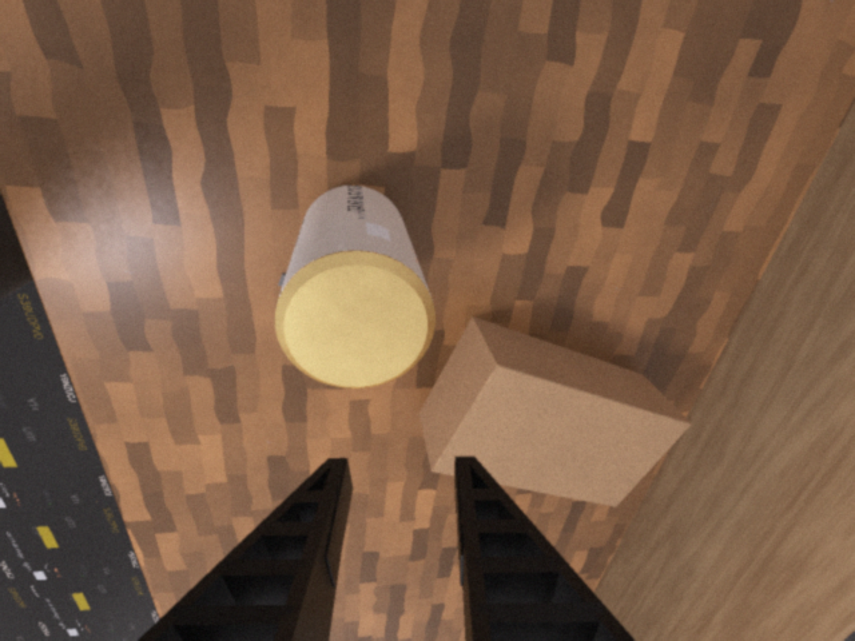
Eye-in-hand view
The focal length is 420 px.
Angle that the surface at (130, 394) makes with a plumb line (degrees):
90
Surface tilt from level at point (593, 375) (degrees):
90
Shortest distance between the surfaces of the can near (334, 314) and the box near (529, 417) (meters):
0.07
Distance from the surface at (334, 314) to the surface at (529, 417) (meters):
0.18
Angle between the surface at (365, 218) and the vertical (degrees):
0
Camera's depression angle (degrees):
59
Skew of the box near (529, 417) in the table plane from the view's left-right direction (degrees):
25
